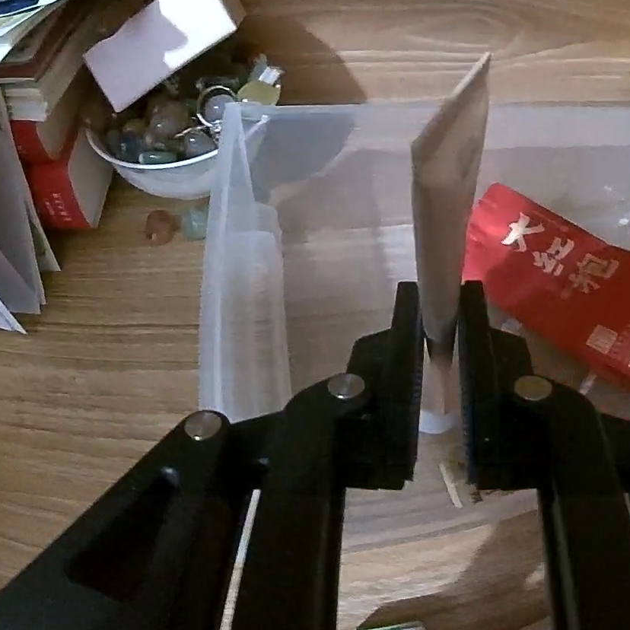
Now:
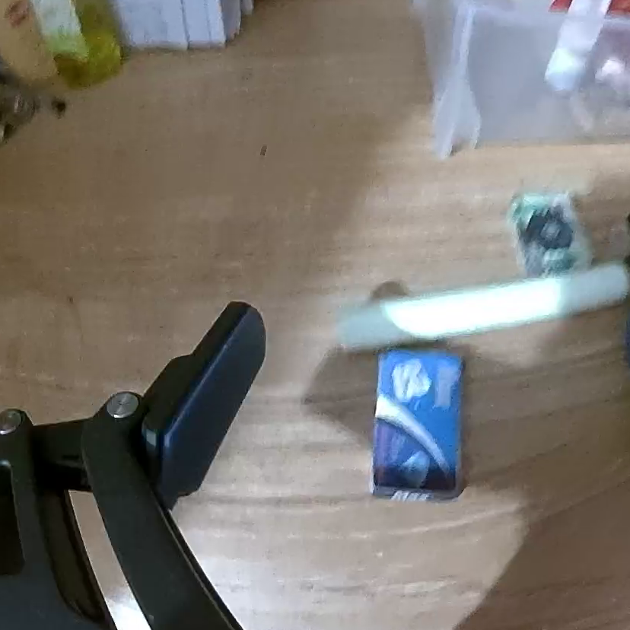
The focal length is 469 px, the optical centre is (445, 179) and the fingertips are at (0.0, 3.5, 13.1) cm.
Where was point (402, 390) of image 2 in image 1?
out of view
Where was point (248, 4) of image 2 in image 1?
[51, 262]
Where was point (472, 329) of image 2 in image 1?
out of view
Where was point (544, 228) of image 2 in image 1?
out of view
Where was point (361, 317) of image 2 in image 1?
out of view
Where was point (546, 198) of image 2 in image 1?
out of view
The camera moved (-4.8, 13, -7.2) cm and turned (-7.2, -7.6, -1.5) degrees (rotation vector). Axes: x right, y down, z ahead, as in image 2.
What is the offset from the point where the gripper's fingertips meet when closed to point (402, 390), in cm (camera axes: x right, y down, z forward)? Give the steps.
Same point in image 1: out of view, so can't triangulate
Depth: about 13.9 cm
Right of the camera: about -1.4 cm
Down from the camera: about 6.8 cm
From the fingertips = (right, down, depth) - fingertips = (-1.4, 6.8, 13.9) - (0.0, 3.5, 13.1) = (-1.4, 3.3, 0.8) cm
Between the fingers? no
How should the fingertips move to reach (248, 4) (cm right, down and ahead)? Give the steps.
Same point in image 1: (51, 262)
Lens distortion: too large to triangulate
Depth: about 27.7 cm
Right of the camera: about -13.1 cm
Down from the camera: about -11.6 cm
From the fingertips = (right, down, depth) - fingertips = (-13.1, -11.6, 27.7) - (0.0, 3.5, 13.1) = (-13.1, -15.1, 14.6) cm
Between the fingers? no
